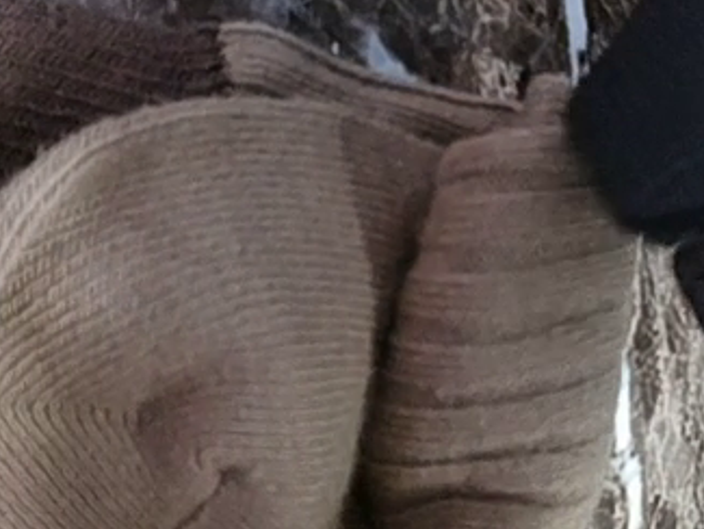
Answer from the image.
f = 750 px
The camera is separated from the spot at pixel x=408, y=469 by 8 centimetres.
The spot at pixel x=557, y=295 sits 8 centimetres from the camera.
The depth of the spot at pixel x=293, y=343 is 7 centimetres.
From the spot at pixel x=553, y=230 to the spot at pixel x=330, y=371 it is 3 centimetres.
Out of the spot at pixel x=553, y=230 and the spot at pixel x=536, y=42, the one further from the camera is the spot at pixel x=536, y=42.
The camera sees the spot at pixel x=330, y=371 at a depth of 7 centimetres.
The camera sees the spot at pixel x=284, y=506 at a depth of 7 centimetres.
